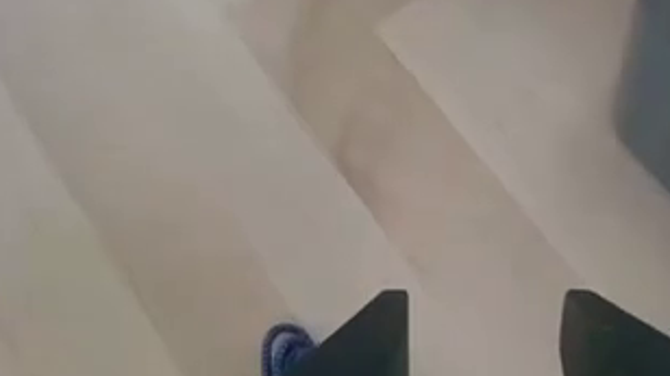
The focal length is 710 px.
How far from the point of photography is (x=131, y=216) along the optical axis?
30.2 centimetres

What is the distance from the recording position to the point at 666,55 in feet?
0.72

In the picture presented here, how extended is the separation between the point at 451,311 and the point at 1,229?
19.0 centimetres

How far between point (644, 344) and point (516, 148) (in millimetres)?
216

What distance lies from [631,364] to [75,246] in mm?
266

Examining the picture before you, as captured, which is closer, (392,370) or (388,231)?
(392,370)

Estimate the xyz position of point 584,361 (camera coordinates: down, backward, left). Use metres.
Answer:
(0.023, -0.089, -0.033)

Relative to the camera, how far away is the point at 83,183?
0.31 m

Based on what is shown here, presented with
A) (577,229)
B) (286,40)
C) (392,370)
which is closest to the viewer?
(392,370)

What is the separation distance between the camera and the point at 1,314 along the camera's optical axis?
0.972 ft

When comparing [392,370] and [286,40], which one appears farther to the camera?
[286,40]

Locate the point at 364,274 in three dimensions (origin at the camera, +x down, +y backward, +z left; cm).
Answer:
(3.5, -28.1, -1.2)

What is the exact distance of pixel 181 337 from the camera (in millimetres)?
283

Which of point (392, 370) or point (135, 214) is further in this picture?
point (135, 214)

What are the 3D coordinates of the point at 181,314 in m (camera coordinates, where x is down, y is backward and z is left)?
(0.050, -0.286, 0.060)

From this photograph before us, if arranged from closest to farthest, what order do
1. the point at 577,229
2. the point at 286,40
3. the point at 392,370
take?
the point at 392,370 < the point at 577,229 < the point at 286,40

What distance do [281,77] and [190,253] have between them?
0.09 metres

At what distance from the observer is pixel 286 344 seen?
27.0 centimetres

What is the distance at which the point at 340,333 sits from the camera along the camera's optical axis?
0.09 meters

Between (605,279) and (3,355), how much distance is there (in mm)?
240

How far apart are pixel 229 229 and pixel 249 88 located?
64 millimetres

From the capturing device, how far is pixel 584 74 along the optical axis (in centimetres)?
29.5

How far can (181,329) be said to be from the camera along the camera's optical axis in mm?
284
